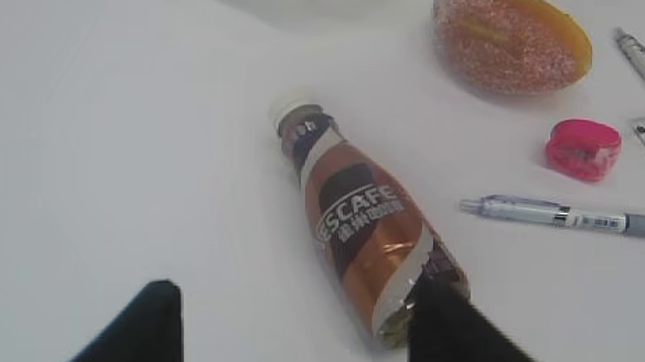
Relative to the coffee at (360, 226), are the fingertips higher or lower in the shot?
In the shot, the fingertips appear lower than the coffee at (360, 226).

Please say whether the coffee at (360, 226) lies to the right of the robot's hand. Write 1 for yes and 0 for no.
1

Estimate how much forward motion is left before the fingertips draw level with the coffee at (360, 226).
0.212 m in the pointing direction.

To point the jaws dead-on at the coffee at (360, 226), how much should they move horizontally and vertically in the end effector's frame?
Shift 0.036 m to the right and 0.090 m down.

